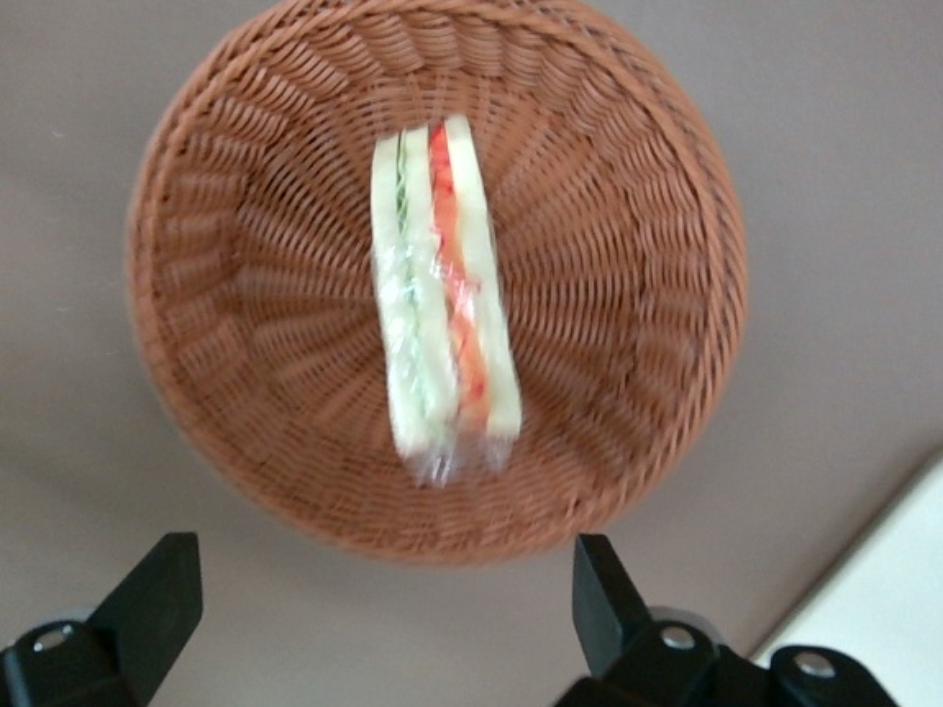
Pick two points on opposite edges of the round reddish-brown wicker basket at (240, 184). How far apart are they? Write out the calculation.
Real size ≈ 28.8 cm
Opposite edges: (128, 264), (745, 264)
Size in pixels = 745 − 128 = 617 px
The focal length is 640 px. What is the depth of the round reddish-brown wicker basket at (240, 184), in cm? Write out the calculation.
Distance = focal length × real size ÷ size in pixels = 640 × 28.8 ÷ 617 = 29.9 cm
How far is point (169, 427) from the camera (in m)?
0.395
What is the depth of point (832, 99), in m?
0.308
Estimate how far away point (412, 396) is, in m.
0.244
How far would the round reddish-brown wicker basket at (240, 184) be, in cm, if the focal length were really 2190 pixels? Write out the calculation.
Distance = focal length × real size ÷ size in pixels = 2190 × 28.8 ÷ 617 = 102.2 cm
